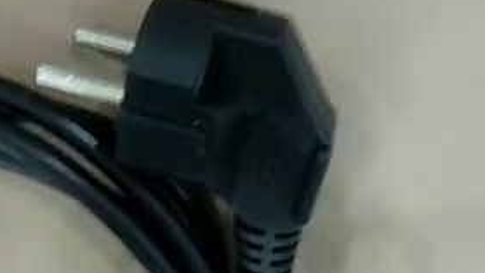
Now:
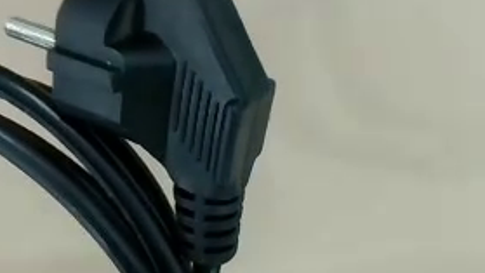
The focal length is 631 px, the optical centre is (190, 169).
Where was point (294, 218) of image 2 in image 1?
out of view
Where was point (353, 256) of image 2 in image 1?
out of view
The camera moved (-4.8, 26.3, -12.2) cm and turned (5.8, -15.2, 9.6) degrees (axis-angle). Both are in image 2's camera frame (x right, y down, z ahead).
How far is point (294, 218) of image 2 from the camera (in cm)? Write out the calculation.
In image 1: out of view, so can't triangulate
Depth by eye ≈ 36.0 cm
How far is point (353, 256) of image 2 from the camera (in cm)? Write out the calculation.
In image 1: out of view, so can't triangulate
Depth by eye ≈ 36.0 cm
